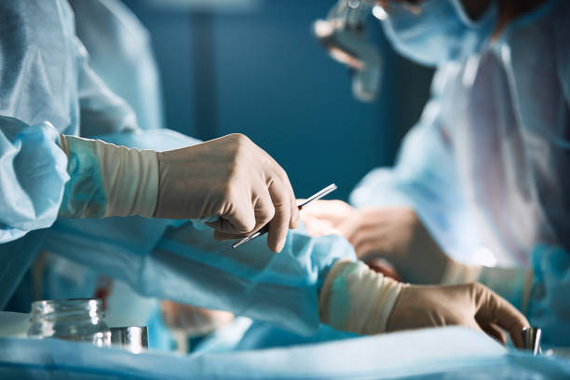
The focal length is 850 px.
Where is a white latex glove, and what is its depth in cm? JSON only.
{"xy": [183, 184], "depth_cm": 76.9}
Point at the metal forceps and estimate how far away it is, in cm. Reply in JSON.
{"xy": [299, 207], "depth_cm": 87.1}
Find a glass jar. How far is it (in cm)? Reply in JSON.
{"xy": [70, 320], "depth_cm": 71.5}
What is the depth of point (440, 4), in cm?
122.0
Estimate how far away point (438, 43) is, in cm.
127.4
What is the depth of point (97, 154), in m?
0.757
